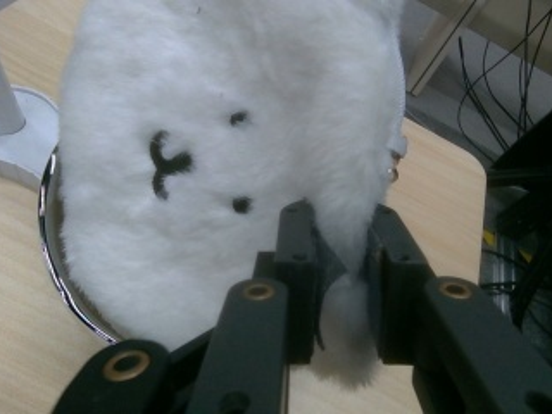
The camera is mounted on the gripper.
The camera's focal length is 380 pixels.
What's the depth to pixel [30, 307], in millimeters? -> 196 mm
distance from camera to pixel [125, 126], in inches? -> 4.3 in
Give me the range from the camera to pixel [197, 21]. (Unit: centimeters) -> 9.8 cm
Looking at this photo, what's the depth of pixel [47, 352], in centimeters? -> 18.8 cm
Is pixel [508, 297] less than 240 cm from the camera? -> yes
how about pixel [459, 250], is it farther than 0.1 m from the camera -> yes
